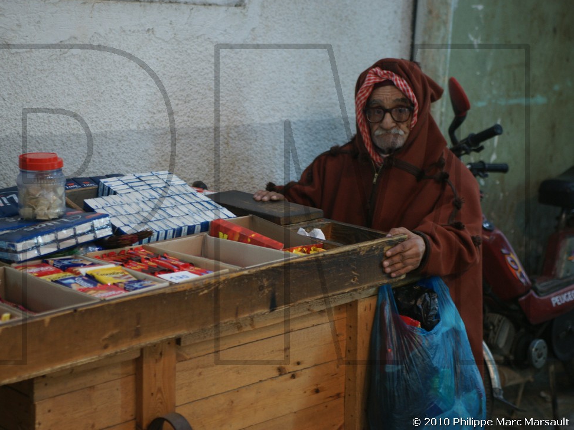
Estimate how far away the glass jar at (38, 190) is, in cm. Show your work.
Edge pixels: (41, 152), (41, 220)
Real size ≈ 17.3 cm
Apparent size = 220 - 152 = 68 px
Focal length ≈ 1320 px
Depth = focal length * real size / apparent size = 1320 * 17.3 / 68 = 335.8 cm
